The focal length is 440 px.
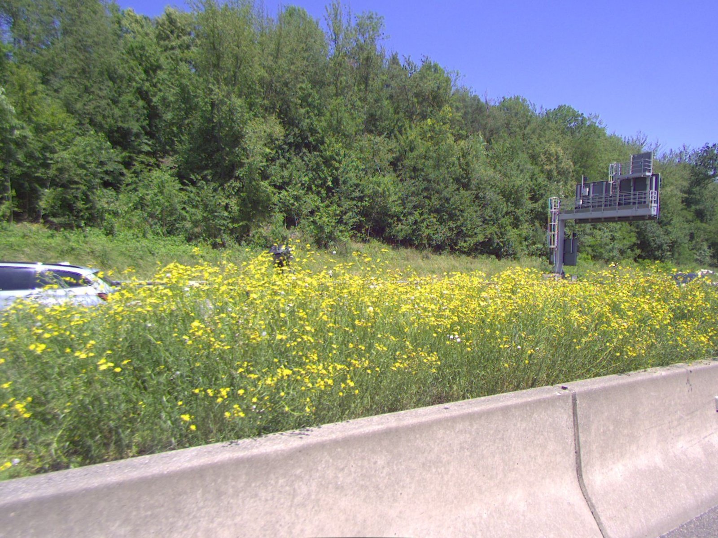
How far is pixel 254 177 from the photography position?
104 ft

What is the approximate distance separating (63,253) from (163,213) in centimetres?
826

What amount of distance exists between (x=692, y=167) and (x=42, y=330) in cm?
9696

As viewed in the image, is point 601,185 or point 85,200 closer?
point 85,200

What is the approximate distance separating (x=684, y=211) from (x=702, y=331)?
300 feet

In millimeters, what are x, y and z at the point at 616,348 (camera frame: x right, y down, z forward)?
(1863, 555, 3180)

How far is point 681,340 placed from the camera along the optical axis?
10.7 ft

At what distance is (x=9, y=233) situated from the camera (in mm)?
22131

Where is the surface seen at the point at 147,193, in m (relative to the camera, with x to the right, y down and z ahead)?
(-14.67, -5.00, 30.82)

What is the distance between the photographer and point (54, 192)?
26.4 m

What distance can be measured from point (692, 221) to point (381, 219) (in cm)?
6247

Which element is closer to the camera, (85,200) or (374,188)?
(85,200)

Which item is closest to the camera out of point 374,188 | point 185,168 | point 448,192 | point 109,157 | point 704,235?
point 109,157

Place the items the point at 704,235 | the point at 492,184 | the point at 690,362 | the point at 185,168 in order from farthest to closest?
the point at 704,235
the point at 492,184
the point at 185,168
the point at 690,362

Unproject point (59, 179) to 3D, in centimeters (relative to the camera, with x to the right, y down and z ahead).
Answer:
(-1925, -553, 2860)

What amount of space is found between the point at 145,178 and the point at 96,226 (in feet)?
20.0

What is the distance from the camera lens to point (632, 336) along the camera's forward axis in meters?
3.12

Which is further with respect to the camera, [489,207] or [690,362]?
[489,207]

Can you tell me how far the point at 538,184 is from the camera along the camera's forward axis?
2080 inches

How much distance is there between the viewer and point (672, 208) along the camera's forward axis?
70.6m

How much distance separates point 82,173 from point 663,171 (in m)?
77.3

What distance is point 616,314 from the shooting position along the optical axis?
3.52m

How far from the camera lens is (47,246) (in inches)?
861
